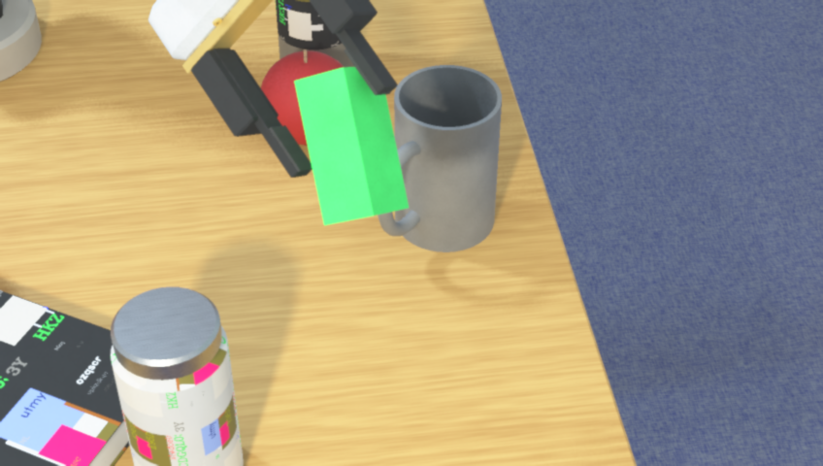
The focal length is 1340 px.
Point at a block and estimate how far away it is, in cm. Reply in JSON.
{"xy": [350, 147], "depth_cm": 61.4}
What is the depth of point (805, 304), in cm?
211.3
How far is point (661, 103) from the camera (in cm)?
249.3
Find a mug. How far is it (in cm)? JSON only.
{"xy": [446, 157], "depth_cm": 87.3}
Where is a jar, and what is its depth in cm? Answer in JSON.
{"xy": [176, 380], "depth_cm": 69.7}
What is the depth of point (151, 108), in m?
1.05
